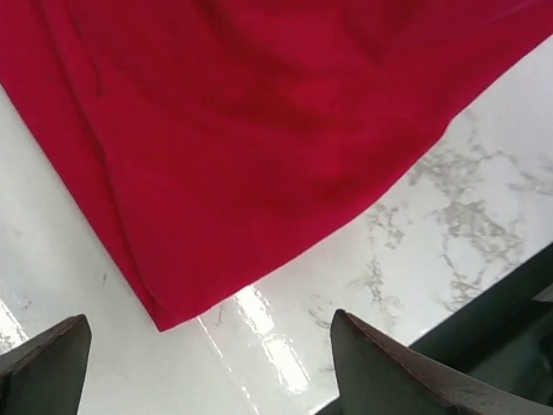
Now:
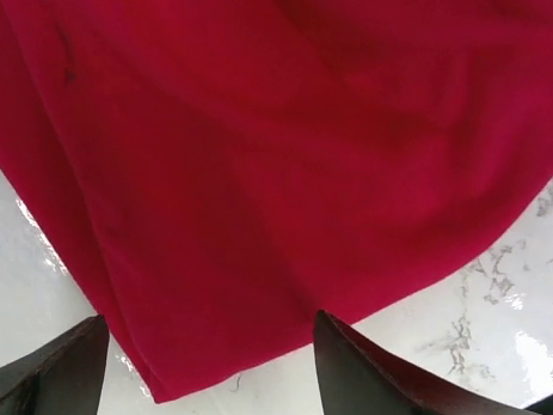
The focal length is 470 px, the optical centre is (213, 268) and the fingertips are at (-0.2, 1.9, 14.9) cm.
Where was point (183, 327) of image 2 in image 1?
[179, 261]
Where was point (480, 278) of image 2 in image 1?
[381, 230]
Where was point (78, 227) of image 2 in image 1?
[100, 196]
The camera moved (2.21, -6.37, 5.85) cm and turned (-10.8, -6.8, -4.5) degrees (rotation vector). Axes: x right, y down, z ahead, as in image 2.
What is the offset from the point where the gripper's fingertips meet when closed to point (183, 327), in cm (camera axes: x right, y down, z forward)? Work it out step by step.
Match in image 1: (179, 261)
Lens distortion: small
Corrected for the turn = (179, 261) rotated by (10.8, 6.8, 4.5) degrees = (239, 171)
Parallax in y = 171 - 327 = -156 px
Pixels from centre = 171 - 268 = -97 px
Depth = (focal length * move down - pixels from centre * move ahead) / parallax = (470 * (-6.37) - (-97) * 5.85) / (-156) = (-2993.9 - (-567.45)) / (-156) = -2426.45 / (-156) = 15.6 cm
Right of the camera = (x - centre x) * depth / focal length = (183 - 213) * 15.6 / 470 = -1.0 cm
Down from the camera = (y - centre y) * depth / focal length = (327 - 268) * 15.6 / 470 = 2.0 cm
From the fingertips = (right, down, depth) - fingertips = (-1.0, 2.0, 15.6) - (-0.2, 1.9, 14.9) = (-0.8, 0.1, 0.7) cm
Between the fingers? yes
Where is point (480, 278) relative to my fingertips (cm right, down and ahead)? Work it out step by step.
Match in image 1: (381, 230)
Lens distortion: small
Corrected for the turn = (381, 230) rotated by (10.8, 6.8, 4.5) degrees = (460, 151)
Parallax in y = 151 - 278 = -127 px
Pixels from centre = 151 - 268 = -117 px
Depth = (focal length * move down - pixels from centre * move ahead) / parallax = (470 * (-6.37) - (-117) * 5.85) / (-127) = (-2993.9 - (-684.45)) / (-127) = -2309.45 / (-127) = 18.2 cm
Right of the camera ≈ 10.5 cm
Down from the camera ≈ 0.4 cm
From the fingertips = (right, down, depth) - fingertips = (10.5, 0.4, 18.2) - (-0.2, 1.9, 14.9) = (10.7, -1.5, 3.3) cm
Between the fingers? no
